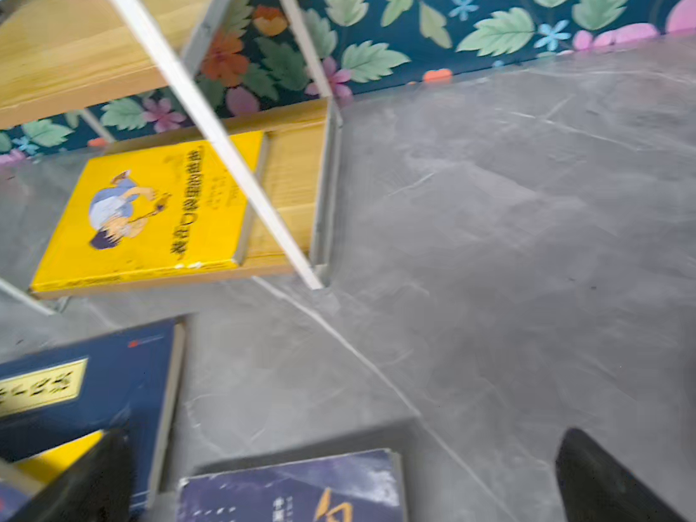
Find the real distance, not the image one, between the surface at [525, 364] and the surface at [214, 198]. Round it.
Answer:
28cm
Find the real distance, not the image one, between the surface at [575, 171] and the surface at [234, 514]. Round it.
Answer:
34cm
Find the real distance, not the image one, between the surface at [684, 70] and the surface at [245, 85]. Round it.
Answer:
46cm
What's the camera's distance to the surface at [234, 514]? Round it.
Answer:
28cm
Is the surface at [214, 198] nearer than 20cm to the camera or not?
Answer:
no
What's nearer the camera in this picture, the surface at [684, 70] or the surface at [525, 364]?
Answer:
the surface at [525, 364]
